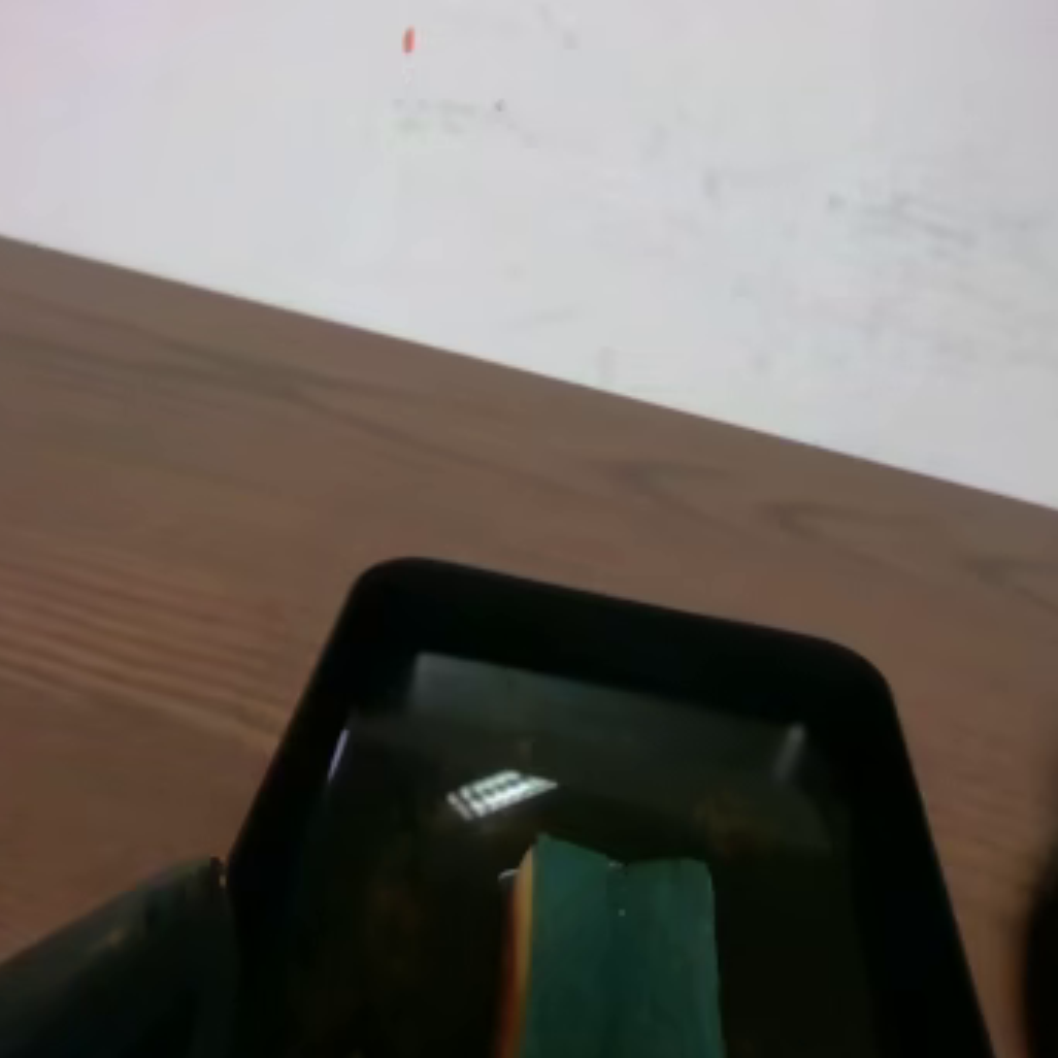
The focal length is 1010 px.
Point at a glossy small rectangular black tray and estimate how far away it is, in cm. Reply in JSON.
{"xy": [524, 709], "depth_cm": 35.6}
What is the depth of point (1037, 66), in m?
0.498
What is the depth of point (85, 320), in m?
0.542
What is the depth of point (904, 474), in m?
0.608
